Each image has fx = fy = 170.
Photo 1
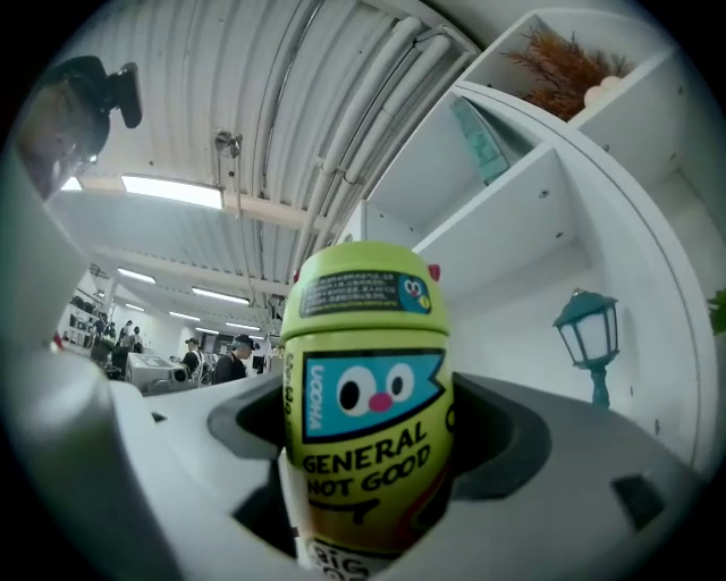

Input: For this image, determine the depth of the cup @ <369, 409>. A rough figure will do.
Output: The depth is 0.06 meters.
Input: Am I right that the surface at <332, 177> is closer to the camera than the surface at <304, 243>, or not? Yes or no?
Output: Yes
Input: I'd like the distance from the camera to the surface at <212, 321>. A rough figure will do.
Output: The depth is 3.52 meters.
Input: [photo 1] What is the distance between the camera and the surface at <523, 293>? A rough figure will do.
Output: The depth is 0.28 meters.
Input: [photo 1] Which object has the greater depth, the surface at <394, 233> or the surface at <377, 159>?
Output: The surface at <377, 159> is more distant.
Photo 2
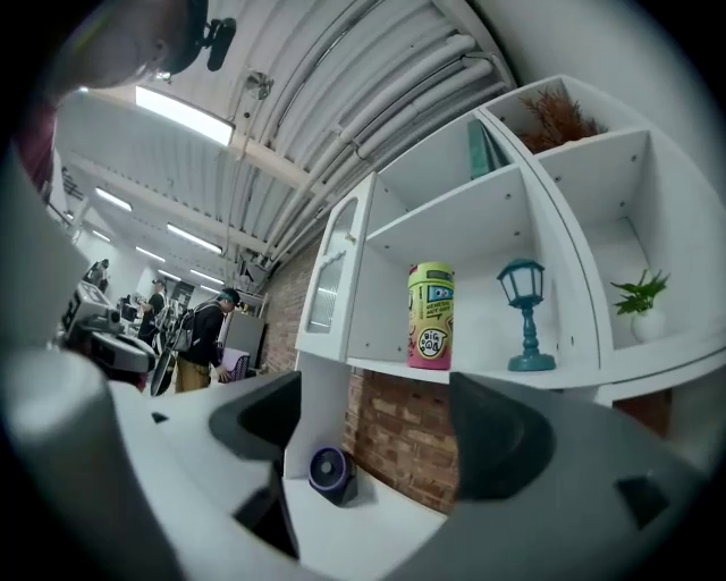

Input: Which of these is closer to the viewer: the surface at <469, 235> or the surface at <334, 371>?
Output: The surface at <469, 235> sits closer.
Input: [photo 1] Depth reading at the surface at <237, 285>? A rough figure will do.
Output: Maybe 2.78 meters.
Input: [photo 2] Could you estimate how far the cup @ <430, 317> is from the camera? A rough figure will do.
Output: About 0.25 meters from the camera.
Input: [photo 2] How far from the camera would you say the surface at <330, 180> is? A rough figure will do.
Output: 1.28 meters, roughly.
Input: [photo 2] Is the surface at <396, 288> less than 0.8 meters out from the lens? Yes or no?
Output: Yes
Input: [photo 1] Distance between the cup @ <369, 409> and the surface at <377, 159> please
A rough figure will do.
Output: Around 1.24 meters, point to point.
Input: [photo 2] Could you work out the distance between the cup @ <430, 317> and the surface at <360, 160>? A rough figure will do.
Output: Approximately 1.26 meters.
